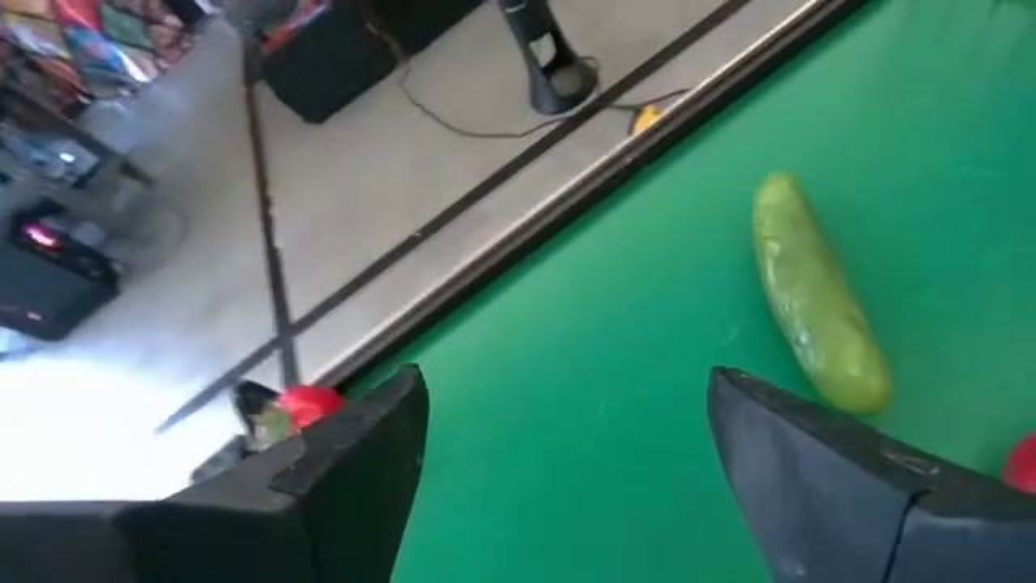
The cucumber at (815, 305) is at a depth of 29.1 cm.
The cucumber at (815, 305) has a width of 4.3 cm.
